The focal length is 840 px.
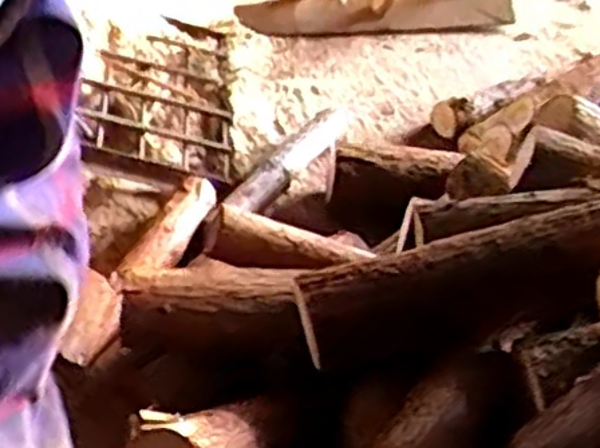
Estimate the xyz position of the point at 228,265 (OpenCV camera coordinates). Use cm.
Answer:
(-10.6, 6.1, 124.1)

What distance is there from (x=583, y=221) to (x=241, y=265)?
48.6 centimetres

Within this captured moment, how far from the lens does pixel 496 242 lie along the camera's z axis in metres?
1.12

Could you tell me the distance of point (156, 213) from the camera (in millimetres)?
1779

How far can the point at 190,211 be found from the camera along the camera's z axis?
1.74 meters

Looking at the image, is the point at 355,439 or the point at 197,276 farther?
the point at 197,276

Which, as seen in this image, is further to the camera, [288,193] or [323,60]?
[323,60]

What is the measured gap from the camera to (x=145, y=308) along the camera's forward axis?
1164mm

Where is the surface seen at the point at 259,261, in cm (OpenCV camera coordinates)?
(-6.2, 5.7, 127.7)

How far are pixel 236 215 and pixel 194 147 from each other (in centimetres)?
71.9

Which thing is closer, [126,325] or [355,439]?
[355,439]

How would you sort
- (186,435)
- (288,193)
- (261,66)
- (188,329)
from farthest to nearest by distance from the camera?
(261,66) → (288,193) → (188,329) → (186,435)

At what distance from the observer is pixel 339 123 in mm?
2126

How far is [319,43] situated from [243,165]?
674 millimetres

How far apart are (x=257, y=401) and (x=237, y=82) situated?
124.1 centimetres

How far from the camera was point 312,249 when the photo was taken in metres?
1.31

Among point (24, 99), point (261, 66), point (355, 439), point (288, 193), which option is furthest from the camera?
point (261, 66)

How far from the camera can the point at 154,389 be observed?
1.15 metres

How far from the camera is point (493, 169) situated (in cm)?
152.3

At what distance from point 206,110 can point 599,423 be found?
1364mm

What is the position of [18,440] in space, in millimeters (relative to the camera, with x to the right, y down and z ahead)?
(-137, 105, 394)

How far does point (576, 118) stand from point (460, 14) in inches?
38.25

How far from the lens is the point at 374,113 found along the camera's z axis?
222.6cm
